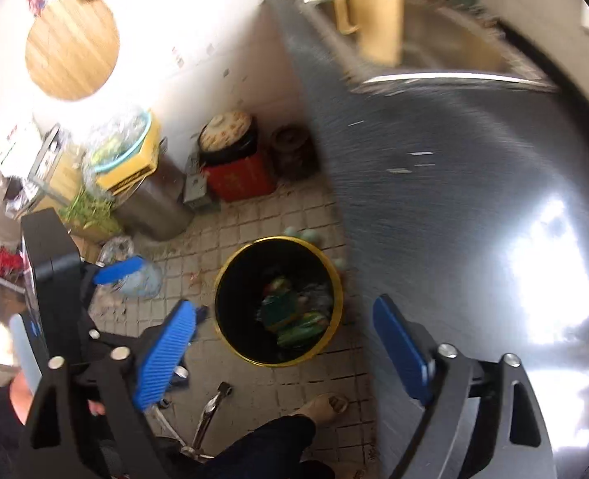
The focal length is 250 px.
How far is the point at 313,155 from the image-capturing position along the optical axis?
3.340 feet

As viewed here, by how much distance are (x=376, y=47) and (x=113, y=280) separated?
0.648 meters

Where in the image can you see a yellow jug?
(379, 17)

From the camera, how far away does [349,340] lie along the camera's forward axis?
2.731 ft

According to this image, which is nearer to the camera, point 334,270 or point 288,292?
point 334,270

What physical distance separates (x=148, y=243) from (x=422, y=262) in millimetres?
1339

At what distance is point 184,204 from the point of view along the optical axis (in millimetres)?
1085

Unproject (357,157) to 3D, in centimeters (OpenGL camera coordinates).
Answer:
(5.5, 7.1, -20.9)

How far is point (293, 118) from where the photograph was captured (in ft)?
3.427

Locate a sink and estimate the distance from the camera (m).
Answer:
(448, 46), 0.364 m

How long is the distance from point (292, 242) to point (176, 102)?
33.11 inches

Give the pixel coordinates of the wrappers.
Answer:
(296, 314)

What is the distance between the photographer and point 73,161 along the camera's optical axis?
30.50 inches

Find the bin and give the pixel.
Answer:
[339, 289]

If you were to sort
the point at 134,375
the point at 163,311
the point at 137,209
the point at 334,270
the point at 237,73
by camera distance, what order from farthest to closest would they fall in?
the point at 163,311 > the point at 137,209 > the point at 237,73 > the point at 334,270 > the point at 134,375

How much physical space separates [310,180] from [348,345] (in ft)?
2.361

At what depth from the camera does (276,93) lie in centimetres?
91.8

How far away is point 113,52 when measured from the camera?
53.8 centimetres

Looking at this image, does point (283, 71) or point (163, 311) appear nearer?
point (283, 71)

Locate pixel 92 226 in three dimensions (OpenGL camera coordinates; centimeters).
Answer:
(-88.2, 5.0, -84.7)

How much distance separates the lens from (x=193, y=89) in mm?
825
